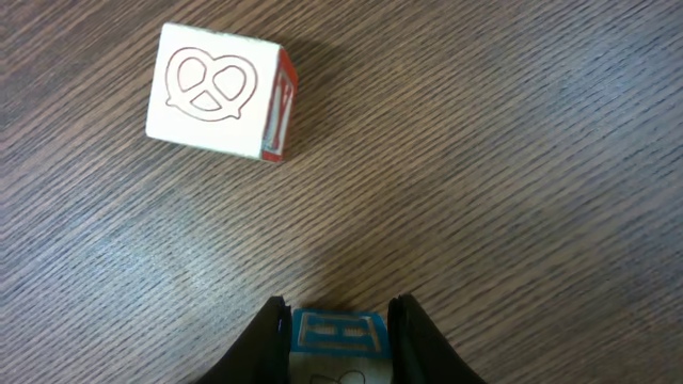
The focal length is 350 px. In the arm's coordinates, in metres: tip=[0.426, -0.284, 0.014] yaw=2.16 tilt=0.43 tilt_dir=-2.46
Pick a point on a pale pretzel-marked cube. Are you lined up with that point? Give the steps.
Pale pretzel-marked cube: at (224, 81)
Where the gripper would land: (342, 288)
Offset right in the image ≈ -0.028 m
Offset up in the image ≈ 0.062 m
Image right, in the arm's axes = (cos(yaw), sin(yaw)) = (cos(2.16), sin(2.16)) = (-0.556, 0.831)
Image up, in the arm's axes = (-sin(yaw), cos(yaw)) = (-0.831, -0.556)
Move = offset right · image right + offset up · image up = -0.028 · (-0.556, 0.831) + 0.062 · (-0.831, -0.556) = (-0.036, -0.058) m
New position = tip + move = (0.426, -0.284) + (-0.036, -0.058) = (0.390, -0.342) m
Distance to move = √((-0.036)² + (-0.058)²) = 0.068 m
Lined up (within 0.02 m)? 0.068 ≥ 0.02, so no
